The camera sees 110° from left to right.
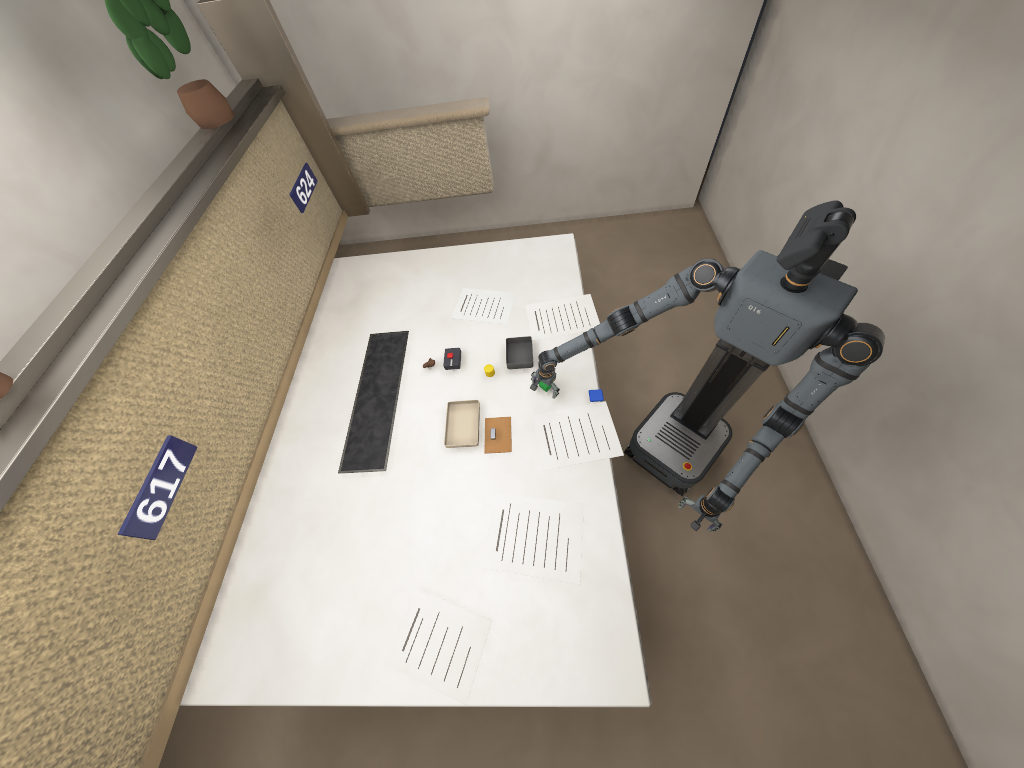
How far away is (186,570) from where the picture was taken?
1.297m

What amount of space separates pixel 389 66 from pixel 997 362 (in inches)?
136.79

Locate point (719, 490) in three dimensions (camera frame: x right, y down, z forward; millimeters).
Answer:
(674, 346, 1178)

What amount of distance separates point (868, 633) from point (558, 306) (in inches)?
84.32

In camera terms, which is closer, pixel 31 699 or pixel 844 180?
pixel 31 699

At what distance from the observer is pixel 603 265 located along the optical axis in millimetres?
3114

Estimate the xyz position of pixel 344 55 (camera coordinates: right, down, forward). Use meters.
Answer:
(-1.107, -2.172, 2.399)

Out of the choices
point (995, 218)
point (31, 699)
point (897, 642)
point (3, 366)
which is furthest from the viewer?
point (897, 642)

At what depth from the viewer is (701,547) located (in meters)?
1.952

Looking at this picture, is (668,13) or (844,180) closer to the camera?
(844,180)

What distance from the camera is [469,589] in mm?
1314

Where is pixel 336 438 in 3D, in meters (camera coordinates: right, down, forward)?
(-0.818, 0.254, 1.691)

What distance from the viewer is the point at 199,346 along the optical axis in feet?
4.616

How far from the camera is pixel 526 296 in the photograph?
2.020 metres

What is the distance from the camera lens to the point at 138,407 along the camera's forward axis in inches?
46.47

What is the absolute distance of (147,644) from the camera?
3.798 feet

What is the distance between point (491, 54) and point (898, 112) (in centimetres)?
223.2

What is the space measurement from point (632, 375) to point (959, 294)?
1.468 metres

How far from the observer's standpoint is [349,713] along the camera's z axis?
175.4 cm

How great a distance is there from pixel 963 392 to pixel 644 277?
1.955 meters

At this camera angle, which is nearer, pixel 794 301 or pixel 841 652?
pixel 794 301

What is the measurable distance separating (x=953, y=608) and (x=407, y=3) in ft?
13.405

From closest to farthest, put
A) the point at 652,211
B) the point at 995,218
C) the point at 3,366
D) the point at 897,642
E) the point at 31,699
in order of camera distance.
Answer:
1. the point at 31,699
2. the point at 3,366
3. the point at 995,218
4. the point at 897,642
5. the point at 652,211
